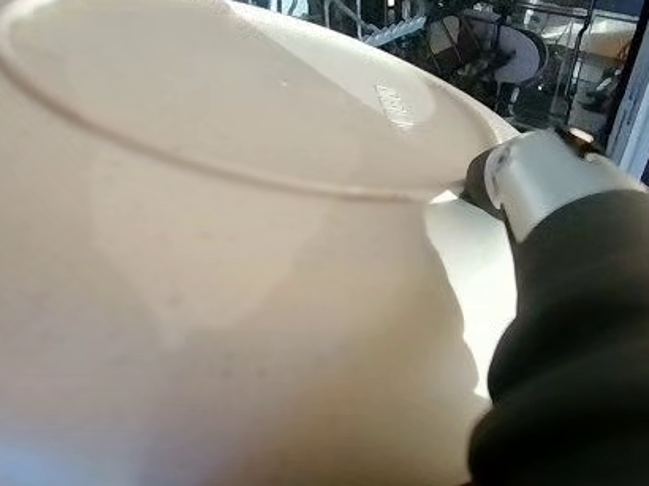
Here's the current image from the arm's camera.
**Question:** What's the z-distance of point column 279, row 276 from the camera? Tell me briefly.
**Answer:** About 0.086 m.

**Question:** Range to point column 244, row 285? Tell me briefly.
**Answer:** Somewhere near 0.084 m.

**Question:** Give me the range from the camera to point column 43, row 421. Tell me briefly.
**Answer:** Maybe 0.073 m.

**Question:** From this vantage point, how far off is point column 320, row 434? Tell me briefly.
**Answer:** The depth is 0.074 m.

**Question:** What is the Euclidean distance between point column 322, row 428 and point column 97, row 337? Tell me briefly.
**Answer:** Around 0.036 m, point to point.

